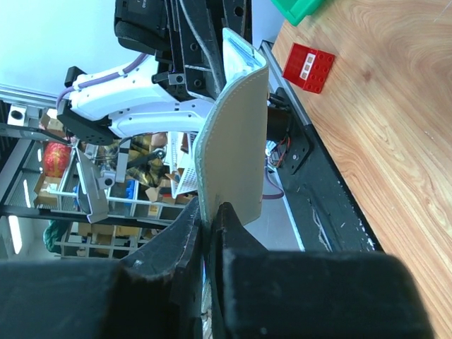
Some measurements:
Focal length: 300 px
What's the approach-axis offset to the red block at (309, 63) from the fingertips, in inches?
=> 13.8 inches
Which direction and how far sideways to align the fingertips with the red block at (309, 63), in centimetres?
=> 14.0 centimetres right
